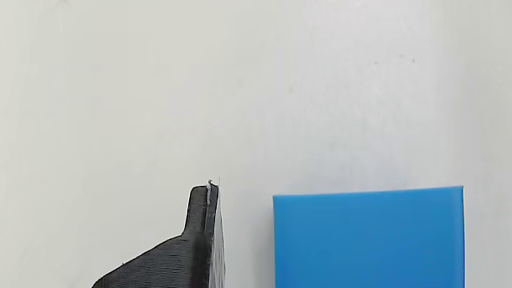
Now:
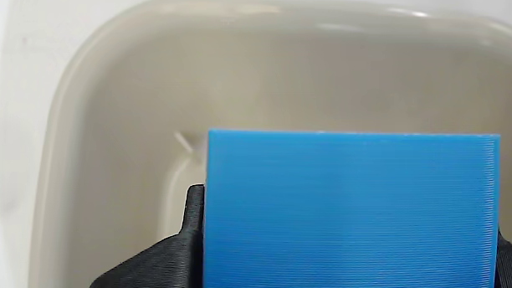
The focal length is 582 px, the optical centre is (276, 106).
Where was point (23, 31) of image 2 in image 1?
out of view
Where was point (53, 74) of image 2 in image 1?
out of view
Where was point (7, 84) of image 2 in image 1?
out of view
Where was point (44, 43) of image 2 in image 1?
out of view
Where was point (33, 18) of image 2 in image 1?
out of view
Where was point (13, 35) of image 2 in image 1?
out of view
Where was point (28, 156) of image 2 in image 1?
out of view
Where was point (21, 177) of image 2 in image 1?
out of view
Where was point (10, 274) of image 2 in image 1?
out of view
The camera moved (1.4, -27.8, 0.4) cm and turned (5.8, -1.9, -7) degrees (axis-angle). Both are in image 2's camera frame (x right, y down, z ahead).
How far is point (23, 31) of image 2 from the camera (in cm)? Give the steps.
Same point in image 1: out of view, so can't triangulate
Depth by eye ≈ 29.4 cm
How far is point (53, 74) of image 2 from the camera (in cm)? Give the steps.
Same point in image 1: out of view, so can't triangulate
Depth by eye ≈ 28.6 cm
